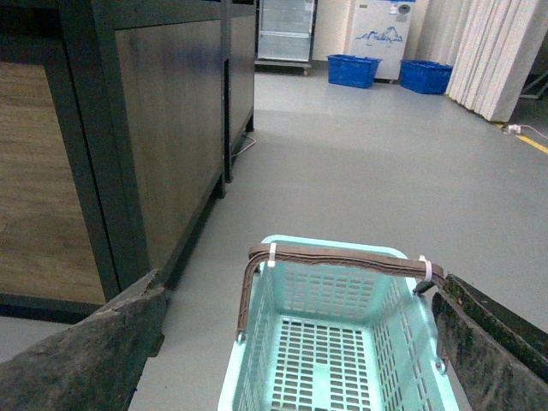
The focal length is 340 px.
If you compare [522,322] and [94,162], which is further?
[94,162]

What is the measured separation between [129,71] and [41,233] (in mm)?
309

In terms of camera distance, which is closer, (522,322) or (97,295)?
(522,322)

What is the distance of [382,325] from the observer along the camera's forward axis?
0.665 m

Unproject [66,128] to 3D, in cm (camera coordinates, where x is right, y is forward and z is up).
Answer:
(-28.6, 46.8, 11.2)

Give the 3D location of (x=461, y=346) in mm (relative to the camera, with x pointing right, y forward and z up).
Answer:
(48, 86, -35)

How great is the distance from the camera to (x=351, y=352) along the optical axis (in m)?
0.687

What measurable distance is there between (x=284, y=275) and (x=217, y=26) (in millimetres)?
740

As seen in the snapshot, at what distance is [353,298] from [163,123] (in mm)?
513

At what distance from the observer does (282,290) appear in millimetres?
731

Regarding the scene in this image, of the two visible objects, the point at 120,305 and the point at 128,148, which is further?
the point at 128,148

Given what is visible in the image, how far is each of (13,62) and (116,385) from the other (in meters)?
0.512

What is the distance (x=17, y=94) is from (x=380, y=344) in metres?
0.718

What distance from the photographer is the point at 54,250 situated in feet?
1.911

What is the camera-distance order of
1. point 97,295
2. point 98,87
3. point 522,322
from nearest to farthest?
point 522,322 < point 98,87 < point 97,295

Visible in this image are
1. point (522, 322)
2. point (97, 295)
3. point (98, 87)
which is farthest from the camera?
point (97, 295)

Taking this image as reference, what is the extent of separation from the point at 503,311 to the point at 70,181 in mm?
569

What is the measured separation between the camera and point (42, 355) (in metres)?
0.062

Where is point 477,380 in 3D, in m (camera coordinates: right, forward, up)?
(0.049, 0.081, -0.041)

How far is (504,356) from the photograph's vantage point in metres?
0.073

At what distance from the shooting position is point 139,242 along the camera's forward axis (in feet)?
1.889

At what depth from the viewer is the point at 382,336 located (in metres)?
0.656

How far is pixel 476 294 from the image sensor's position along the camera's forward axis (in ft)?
0.282
